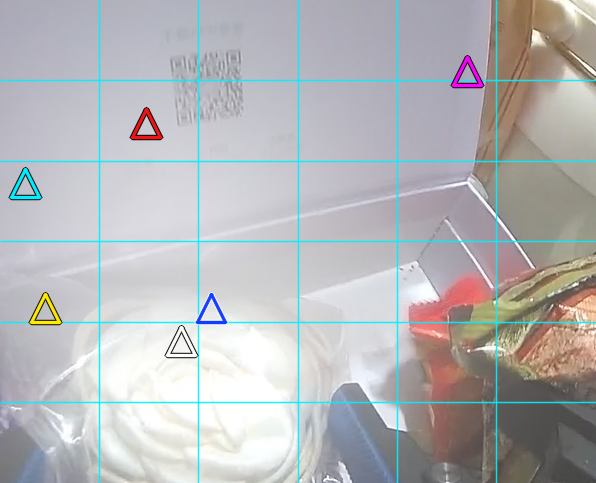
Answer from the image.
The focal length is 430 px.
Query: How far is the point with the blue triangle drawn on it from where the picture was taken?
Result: 11.1 centimeters.
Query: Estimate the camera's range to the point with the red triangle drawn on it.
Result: 10.0 centimeters.
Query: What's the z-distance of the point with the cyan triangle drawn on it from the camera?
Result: 9.1 centimeters.
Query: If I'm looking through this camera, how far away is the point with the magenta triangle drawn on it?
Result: 14.1 centimeters.
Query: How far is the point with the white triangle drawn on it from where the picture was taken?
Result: 10.1 centimeters.
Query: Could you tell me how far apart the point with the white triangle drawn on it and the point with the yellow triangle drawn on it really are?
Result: 4.4 centimeters.
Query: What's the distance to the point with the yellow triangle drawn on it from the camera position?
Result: 10.7 centimeters.
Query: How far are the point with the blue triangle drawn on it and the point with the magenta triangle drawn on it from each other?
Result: 12.2 centimeters.
